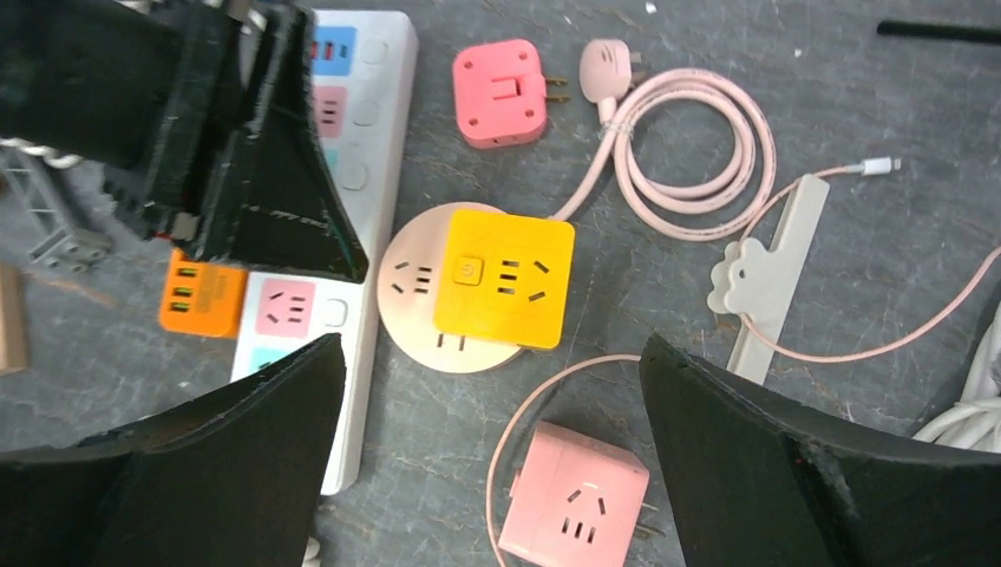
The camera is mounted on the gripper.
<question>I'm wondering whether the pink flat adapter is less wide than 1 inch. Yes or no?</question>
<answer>No</answer>
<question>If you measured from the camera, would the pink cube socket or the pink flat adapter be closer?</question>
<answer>pink cube socket</answer>
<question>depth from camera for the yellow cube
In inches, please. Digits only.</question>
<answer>9.2</answer>
